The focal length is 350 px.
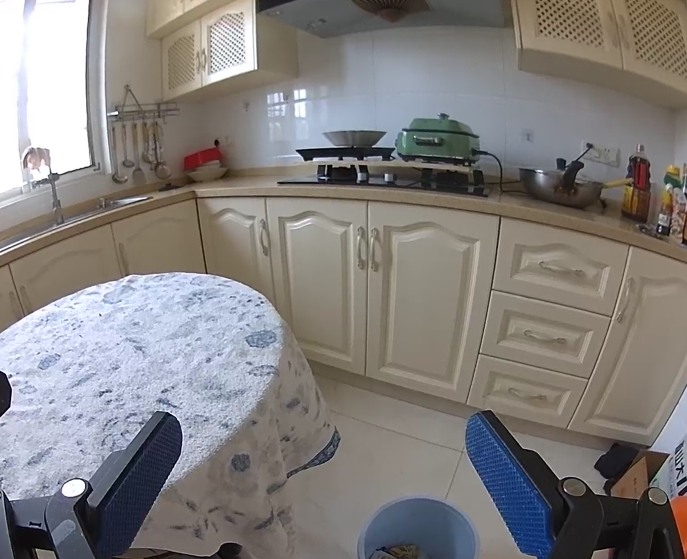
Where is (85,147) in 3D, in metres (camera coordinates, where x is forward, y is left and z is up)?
(1.385, 1.359, 0.757)

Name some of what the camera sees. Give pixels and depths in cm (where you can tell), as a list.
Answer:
- light blue trash bin [417, 553]: 62.9 cm
- cardboard box [634, 473]

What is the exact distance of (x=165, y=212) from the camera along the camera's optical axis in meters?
1.250

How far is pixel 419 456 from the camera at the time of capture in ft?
3.276

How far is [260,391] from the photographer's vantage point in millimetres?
301

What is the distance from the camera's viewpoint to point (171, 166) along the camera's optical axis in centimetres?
177.6

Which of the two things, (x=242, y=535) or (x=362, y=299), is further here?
(x=362, y=299)

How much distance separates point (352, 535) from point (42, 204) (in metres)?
1.821

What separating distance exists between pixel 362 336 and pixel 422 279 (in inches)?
12.71

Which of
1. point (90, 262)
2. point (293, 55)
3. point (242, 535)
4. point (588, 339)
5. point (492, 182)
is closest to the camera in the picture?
point (242, 535)

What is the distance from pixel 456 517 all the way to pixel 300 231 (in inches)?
38.56

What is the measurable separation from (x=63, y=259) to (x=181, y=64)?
4.153 ft

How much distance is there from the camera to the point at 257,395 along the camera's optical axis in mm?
293

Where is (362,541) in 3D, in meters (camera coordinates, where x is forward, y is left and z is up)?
(0.510, -0.044, -0.482)

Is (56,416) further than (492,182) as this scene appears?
No

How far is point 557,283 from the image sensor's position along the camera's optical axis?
835 mm

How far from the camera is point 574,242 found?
77.7 centimetres

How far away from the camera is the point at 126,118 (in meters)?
1.451
